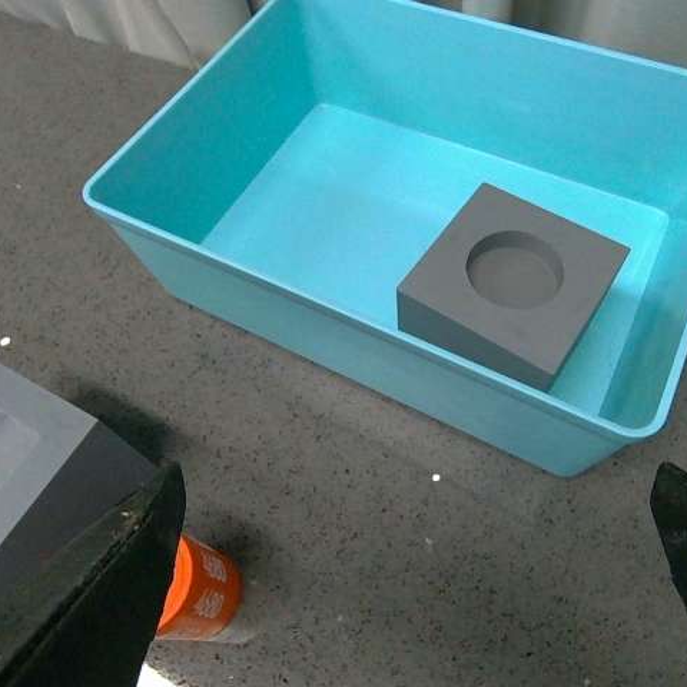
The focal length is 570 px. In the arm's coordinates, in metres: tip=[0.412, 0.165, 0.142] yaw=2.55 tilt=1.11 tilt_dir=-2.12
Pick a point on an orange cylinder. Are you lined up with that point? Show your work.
Orange cylinder: pixel (205, 593)
Where the gripper would land if lowered straight down: (410, 637)
Error right in the image: about -0.090 m
Error up in the image: about 0.010 m
Image right, in the arm's axes = (cos(yaw), sin(yaw)) = (cos(2.55), sin(2.55)) = (-0.830, 0.558)
Image up, in the arm's axes = (-sin(yaw), cos(yaw)) = (-0.558, -0.830)
Move = error right * image right + error up * image up = -0.090 * (-0.830, 0.558) + 0.010 * (-0.558, -0.830) = (0.069, -0.059) m
New position = tip + move = (0.412, 0.165) + (0.069, -0.059) = (0.481, 0.106) m
Distance to move = sqrt(0.069^2 + (-0.059)^2) = 0.091 m
Lined up (within 0.02 m)? 0.091 >= 0.02, so no
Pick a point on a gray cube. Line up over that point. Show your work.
Gray cube: pixel (10, 471)
Where the gripper would land if lowered straight down: (410, 637)
Error right in the image: about -0.186 m
Error up in the image: about 0.060 m
Image right, in the arm's axes = (cos(yaw), sin(yaw)) = (cos(2.55), sin(2.55)) = (-0.830, 0.558)
Image up, in the arm's axes = (-sin(yaw), cos(yaw)) = (-0.558, -0.830)
Move = error right * image right + error up * image up = -0.186 * (-0.830, 0.558) + 0.060 * (-0.558, -0.830) = (0.121, -0.154) m
New position = tip + move = (0.412, 0.165) + (0.121, -0.154) = (0.533, 0.011) m
Distance to move = sqrt(0.121^2 + (-0.154)^2) = 0.196 m
Already lined up (within 0.02 m)? 0.196 >= 0.02, so no
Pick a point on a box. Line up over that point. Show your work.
Box: pixel (291, 185)
Where the gripper would land if lowered straight down: (410, 637)
Error right in the image: about -0.081 m
Error up in the image: about 0.314 m
Image right, in the arm's axes = (cos(yaw), sin(yaw)) = (cos(2.55), sin(2.55)) = (-0.830, 0.558)
Image up, in the arm's axes = (-sin(yaw), cos(yaw)) = (-0.558, -0.830)
Move = error right * image right + error up * image up = -0.081 * (-0.830, 0.558) + 0.314 * (-0.558, -0.830) = (-0.108, -0.306) m
New position = tip + move = (0.412, 0.165) + (-0.108, -0.306) = (0.304, -0.141) m
Distance to move = sqrt((-0.108)^2 + (-0.306)^2) = 0.324 m
Already lined up (within 0.02 m)? 0.324 >= 0.02, so no
